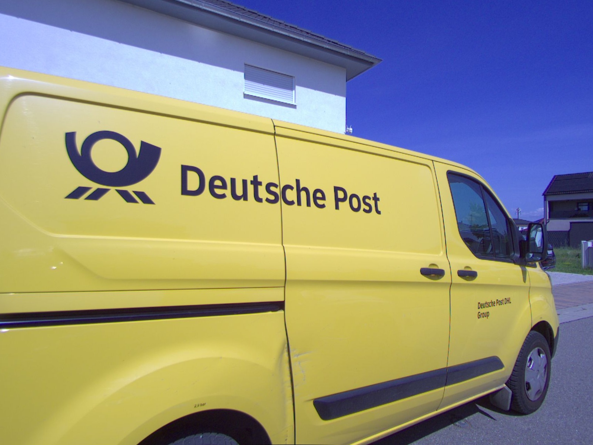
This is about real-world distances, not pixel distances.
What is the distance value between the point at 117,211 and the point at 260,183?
60cm

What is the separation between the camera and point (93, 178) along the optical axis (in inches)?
55.7

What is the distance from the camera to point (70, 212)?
1.33 metres

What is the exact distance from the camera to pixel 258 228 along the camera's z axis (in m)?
1.43

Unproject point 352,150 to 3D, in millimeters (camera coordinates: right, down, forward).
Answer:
(315, -388, 2040)

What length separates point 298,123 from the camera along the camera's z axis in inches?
69.7

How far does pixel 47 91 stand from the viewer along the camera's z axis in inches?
58.4

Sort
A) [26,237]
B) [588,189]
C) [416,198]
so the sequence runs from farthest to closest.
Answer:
[588,189], [416,198], [26,237]

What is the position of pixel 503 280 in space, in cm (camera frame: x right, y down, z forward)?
(154, 42, 273)

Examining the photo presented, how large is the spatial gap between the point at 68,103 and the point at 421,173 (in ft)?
6.53

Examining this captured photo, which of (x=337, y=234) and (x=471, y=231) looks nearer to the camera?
(x=337, y=234)

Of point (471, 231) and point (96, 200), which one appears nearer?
point (96, 200)

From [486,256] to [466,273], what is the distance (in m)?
0.35

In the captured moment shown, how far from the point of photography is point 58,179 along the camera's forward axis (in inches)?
53.9

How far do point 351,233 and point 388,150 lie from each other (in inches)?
25.2

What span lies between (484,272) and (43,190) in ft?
8.57

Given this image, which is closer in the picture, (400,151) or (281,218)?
(281,218)

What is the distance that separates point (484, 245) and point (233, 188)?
240 centimetres

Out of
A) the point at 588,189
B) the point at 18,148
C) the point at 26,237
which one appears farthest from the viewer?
the point at 588,189

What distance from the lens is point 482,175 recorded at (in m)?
2.74

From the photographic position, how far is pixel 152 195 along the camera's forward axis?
5.09ft

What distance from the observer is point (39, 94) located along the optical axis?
1446mm

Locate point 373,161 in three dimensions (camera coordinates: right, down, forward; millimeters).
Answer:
(449, -342, 2126)
